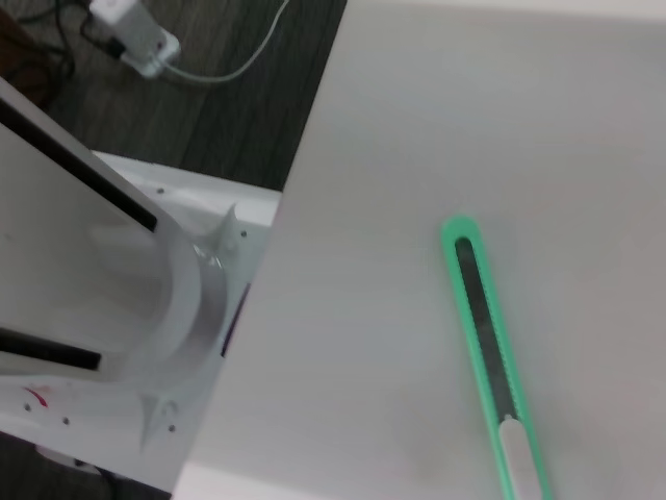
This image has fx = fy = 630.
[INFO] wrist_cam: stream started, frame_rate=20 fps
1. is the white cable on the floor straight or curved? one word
Curved
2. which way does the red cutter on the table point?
It's green, not red.
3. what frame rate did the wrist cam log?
The wrist cam logged 20 fps.
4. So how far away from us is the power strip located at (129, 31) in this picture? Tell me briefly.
Estimated at 1102 millimeters.
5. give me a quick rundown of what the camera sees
A pale table surface fills most of the right side, with a slim utility knife lying on it. To the left is a white plastic piece with dark slots and small holes, next to the table edge. Behind it there's a dark wood-look floor with some cables and a white plug or adapter.
